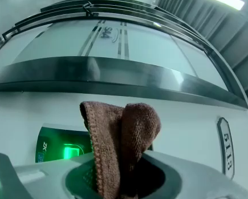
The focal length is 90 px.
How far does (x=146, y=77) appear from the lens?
19.4 cm

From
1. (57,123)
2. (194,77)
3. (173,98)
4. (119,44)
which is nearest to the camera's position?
(57,123)

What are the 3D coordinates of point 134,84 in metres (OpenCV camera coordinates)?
(0.021, -0.030, 0.176)

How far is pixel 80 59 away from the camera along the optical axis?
0.608ft

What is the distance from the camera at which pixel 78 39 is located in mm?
381

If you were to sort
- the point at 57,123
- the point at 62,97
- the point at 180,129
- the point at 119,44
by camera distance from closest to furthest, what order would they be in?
the point at 57,123 → the point at 62,97 → the point at 180,129 → the point at 119,44

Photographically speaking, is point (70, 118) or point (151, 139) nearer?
point (151, 139)

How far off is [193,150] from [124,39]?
56.7cm

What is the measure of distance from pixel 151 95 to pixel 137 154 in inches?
6.11

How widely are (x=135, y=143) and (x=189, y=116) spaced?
0.224 metres

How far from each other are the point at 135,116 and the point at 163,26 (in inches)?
40.41

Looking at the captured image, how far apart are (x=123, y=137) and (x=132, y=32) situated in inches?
25.99

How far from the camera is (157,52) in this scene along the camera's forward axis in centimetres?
42.8

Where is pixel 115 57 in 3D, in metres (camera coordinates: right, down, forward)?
(-0.035, -0.174, 0.338)

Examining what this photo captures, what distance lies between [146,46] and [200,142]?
51.0 cm

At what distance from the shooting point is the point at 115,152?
0.068 metres

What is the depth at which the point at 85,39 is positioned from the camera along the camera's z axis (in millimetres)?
389

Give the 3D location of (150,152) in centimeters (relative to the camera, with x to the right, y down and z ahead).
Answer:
(2.7, 5.4, 7.7)

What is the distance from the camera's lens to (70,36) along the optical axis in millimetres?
397

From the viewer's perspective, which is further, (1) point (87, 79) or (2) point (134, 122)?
(1) point (87, 79)

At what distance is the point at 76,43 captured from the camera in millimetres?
359

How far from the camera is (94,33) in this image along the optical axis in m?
0.431

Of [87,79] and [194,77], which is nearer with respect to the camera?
[87,79]
